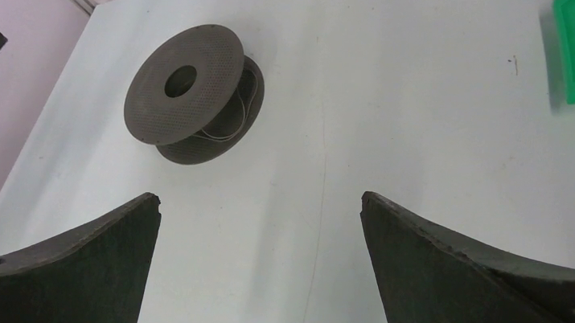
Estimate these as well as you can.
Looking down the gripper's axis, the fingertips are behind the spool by 28.3 centimeters.
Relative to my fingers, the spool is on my left.
